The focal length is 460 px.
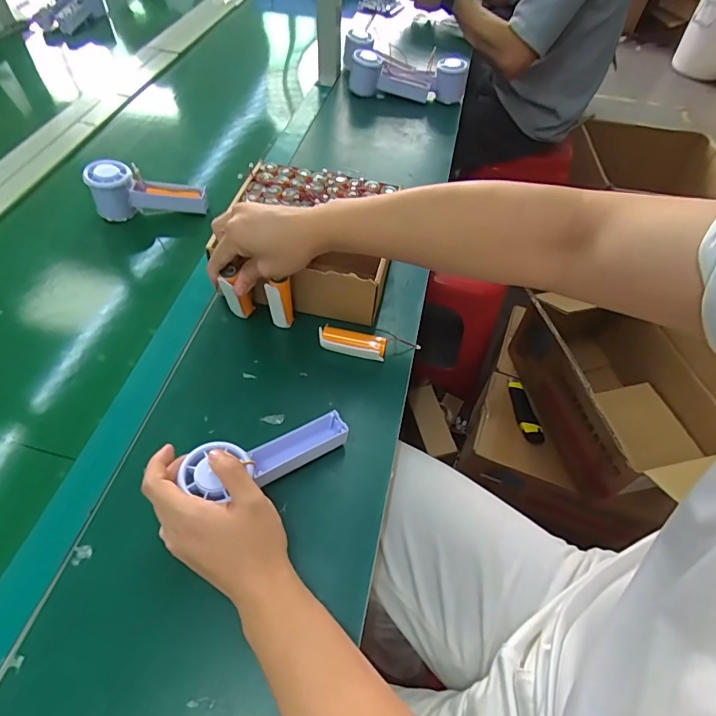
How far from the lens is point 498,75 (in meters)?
1.28

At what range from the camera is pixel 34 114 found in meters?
1.20

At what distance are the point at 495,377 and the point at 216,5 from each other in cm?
122.6

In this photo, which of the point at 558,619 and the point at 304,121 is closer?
the point at 558,619

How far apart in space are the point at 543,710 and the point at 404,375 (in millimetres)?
328

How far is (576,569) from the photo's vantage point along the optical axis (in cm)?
51.9

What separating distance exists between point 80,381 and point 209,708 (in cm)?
33.4

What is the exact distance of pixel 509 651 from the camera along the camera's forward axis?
0.43 meters

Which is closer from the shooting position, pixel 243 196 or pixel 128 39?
pixel 243 196

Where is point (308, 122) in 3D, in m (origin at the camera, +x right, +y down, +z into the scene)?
(-0.089, -0.428, 0.830)

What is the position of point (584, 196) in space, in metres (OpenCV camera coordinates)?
(0.180, -0.128, 0.363)

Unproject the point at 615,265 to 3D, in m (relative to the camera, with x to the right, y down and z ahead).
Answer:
(0.203, -0.073, 0.360)

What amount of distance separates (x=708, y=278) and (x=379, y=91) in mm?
777

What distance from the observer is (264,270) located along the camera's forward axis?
443 millimetres

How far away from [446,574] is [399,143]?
0.67 meters

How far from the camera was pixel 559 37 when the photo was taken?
1.12 meters

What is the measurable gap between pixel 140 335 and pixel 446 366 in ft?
3.02

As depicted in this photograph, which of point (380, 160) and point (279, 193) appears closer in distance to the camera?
point (279, 193)

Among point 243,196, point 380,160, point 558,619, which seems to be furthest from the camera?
point 380,160

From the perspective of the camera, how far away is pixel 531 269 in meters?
0.39

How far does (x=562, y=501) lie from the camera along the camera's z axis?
0.92 meters

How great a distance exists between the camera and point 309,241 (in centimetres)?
42.6

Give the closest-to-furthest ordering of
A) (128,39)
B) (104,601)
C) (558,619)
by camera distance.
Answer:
(104,601) → (558,619) → (128,39)
